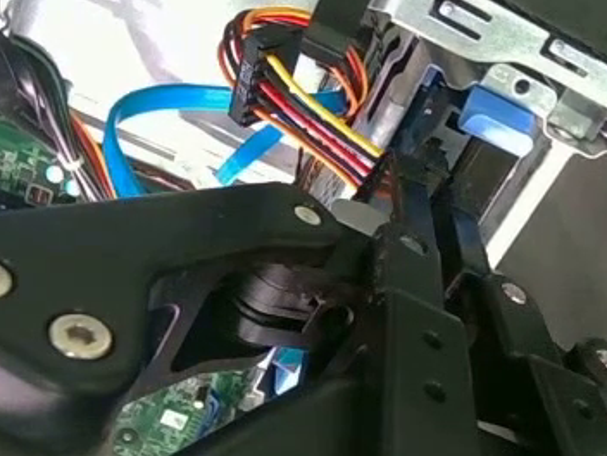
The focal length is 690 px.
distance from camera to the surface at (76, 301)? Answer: 7.6 centimetres.
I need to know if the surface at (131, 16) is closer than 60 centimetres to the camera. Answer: Yes.
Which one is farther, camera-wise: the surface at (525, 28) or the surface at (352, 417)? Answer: The surface at (525, 28).
